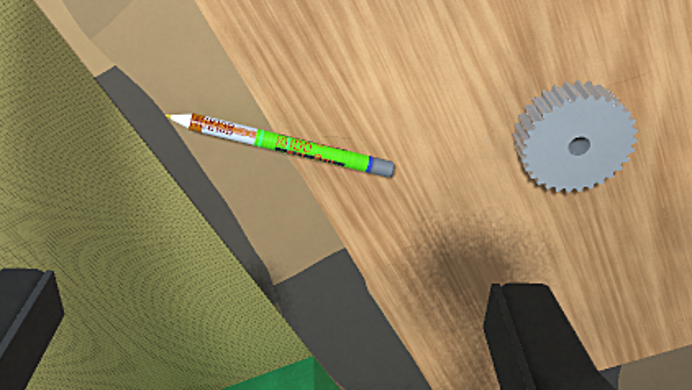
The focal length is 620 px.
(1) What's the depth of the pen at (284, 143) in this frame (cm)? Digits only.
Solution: 28.5
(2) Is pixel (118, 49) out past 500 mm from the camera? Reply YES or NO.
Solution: NO
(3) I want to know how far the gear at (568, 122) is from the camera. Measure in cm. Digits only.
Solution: 27.4
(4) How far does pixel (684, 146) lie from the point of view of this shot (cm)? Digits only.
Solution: 30.2
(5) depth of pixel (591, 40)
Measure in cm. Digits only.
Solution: 26.9
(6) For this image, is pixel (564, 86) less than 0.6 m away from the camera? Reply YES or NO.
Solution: YES
